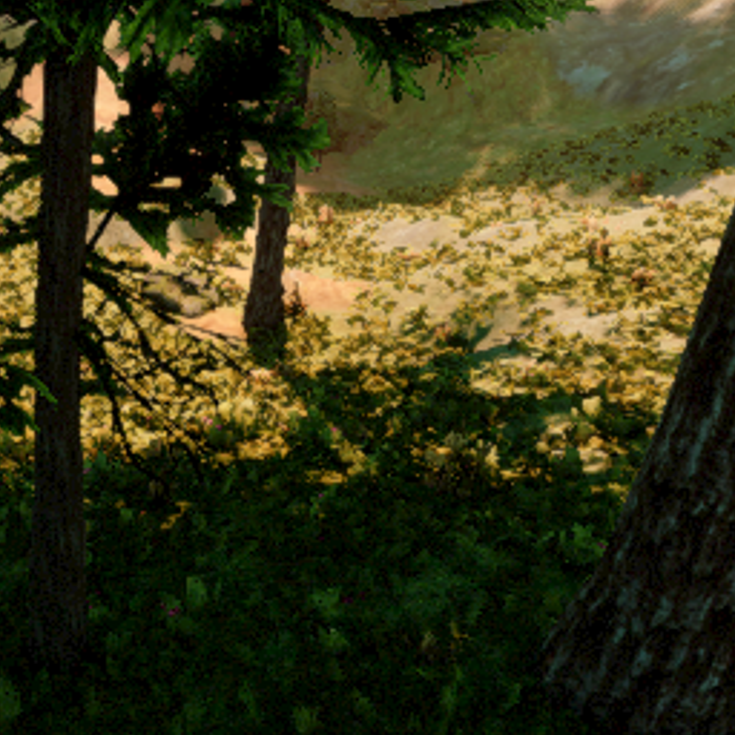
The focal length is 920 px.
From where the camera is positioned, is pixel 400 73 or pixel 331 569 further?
pixel 331 569

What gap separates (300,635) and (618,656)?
2481 mm

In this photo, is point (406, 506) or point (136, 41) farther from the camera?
point (406, 506)

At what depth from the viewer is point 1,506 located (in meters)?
10.2

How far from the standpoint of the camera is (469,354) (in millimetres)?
16637

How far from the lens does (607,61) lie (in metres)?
43.1

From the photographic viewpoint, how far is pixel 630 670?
6.89 m

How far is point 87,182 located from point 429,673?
4.53m

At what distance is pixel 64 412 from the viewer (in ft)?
20.7

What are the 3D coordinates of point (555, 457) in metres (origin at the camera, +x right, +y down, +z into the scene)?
(2.04, 0.97, 11.51)

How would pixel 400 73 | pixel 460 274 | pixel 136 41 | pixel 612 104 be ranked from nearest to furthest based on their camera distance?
pixel 136 41, pixel 400 73, pixel 460 274, pixel 612 104

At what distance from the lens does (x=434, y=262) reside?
71.3ft

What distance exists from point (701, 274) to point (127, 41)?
1566 centimetres

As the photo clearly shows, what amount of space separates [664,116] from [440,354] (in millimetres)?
21218

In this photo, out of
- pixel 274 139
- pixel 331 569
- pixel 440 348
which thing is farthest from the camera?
pixel 440 348

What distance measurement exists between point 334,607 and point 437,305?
11.6 meters

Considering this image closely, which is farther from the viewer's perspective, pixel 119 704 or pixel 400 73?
pixel 119 704

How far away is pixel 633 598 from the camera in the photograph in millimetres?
6761

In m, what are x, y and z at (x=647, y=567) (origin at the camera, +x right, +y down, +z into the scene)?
(1.72, 1.24, 6.63)

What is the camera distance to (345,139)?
4116 cm

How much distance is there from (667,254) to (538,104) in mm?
25577

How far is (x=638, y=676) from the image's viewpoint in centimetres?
687

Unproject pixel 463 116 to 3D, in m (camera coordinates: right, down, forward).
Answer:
(4.06, -11.65, 42.76)
